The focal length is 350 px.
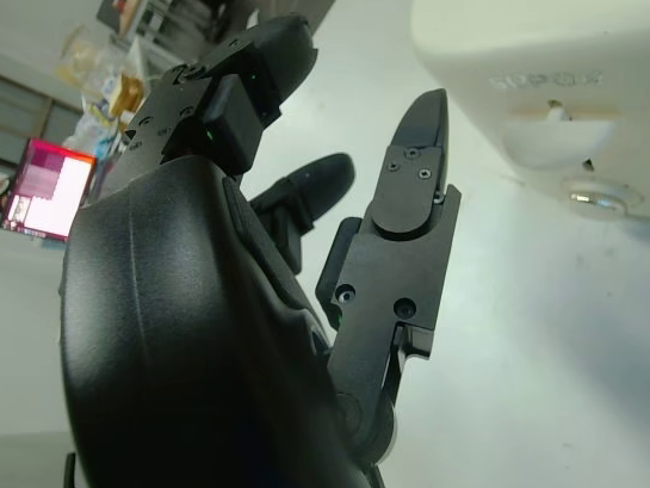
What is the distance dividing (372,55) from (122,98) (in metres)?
1.022

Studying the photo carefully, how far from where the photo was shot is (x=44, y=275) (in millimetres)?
1789

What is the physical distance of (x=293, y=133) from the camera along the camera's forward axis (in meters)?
0.446

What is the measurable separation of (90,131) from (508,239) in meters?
1.426

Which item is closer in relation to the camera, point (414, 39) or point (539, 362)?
point (414, 39)

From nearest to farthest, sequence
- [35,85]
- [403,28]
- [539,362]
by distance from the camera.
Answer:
[539,362], [403,28], [35,85]

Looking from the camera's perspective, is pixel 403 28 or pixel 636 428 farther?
pixel 403 28

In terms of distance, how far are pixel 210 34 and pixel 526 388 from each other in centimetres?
276.3

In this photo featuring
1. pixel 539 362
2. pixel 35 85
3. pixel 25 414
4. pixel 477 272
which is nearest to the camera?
pixel 539 362

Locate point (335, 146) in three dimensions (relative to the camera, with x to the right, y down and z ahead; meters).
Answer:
(0.012, -0.106, 0.384)

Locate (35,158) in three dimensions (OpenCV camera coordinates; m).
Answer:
(-0.949, -0.281, 1.187)

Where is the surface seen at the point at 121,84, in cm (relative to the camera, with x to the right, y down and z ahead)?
(-62.9, -49.3, 112.0)

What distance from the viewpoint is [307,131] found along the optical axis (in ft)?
1.402

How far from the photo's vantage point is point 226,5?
2317 mm

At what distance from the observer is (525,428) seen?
0.206 meters

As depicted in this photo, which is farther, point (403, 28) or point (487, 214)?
point (403, 28)

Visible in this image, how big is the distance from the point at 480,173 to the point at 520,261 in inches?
2.95

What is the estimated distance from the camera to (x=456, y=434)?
0.231 meters

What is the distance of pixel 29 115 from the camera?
2645 millimetres

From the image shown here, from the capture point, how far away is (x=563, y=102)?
0.392 ft

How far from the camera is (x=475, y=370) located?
0.233 meters

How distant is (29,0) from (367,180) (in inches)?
127.18

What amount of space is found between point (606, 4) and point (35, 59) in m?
3.555
